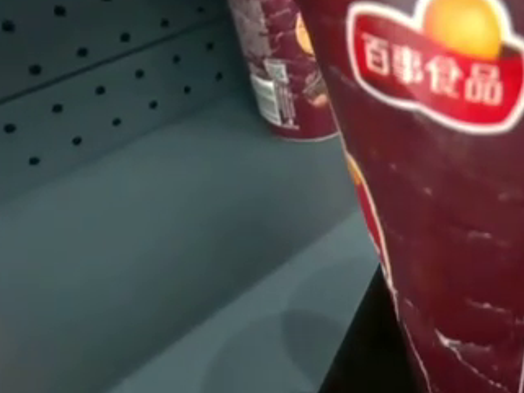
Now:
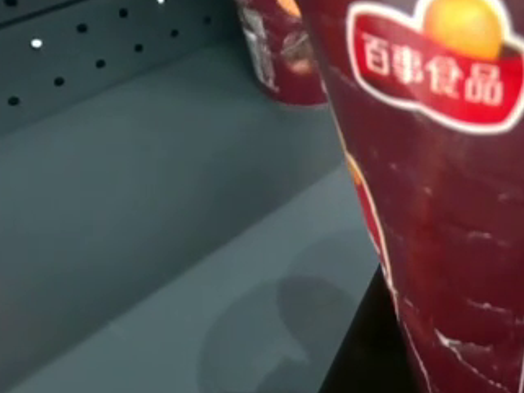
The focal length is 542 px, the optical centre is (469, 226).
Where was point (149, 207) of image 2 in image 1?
[162, 264]
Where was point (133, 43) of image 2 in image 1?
[148, 101]
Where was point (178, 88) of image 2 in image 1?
[190, 144]
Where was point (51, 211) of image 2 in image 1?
[69, 269]
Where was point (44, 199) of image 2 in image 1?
[62, 258]
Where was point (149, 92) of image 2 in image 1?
[162, 148]
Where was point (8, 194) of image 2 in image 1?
[29, 254]
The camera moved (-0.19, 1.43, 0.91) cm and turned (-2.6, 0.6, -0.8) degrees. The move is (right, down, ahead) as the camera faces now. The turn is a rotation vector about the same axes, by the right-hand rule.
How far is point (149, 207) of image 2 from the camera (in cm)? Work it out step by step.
In image 1: (162, 264)
Lens distortion: small
Corrected for the turn = (162, 264) rotated by (2.6, -0.6, 0.8) degrees = (155, 235)
Parallax in y = 235 - 207 = 28 px
Pixels from centre = 235 - 226 = 9 px
Depth = (focal length * move down - pixels from centre * move ahead) / parallax = (542 * 1.43 - 9 * 0.91) / 28 = (775.06 - 8.19) / 28 = 766.87 / 28 = 27.4 cm
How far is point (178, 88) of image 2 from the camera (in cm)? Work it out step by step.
In image 1: (190, 144)
Lens distortion: small
Corrected for the turn = (190, 144) rotated by (2.6, -0.6, 0.8) degrees = (182, 114)
Parallax in y = 114 - 88 = 26 px
Pixels from centre = 114 - 226 = -112 px
Depth = (focal length * move down - pixels from centre * move ahead) / parallax = (542 * 1.43 - (-112) * 0.91) / 26 = (775.06 - (-101.92)) / 26 = 876.98 / 26 = 33.7 cm
